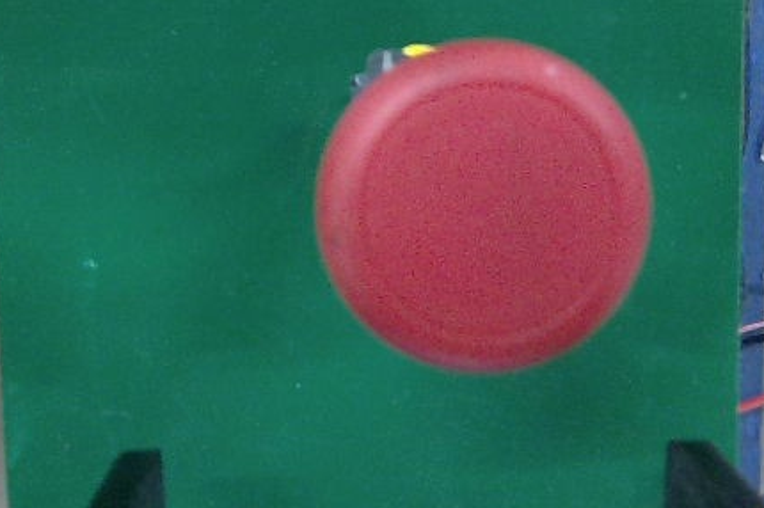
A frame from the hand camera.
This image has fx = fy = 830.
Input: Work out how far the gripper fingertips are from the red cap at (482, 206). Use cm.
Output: Around 5.5 cm to the red cap at (482, 206).
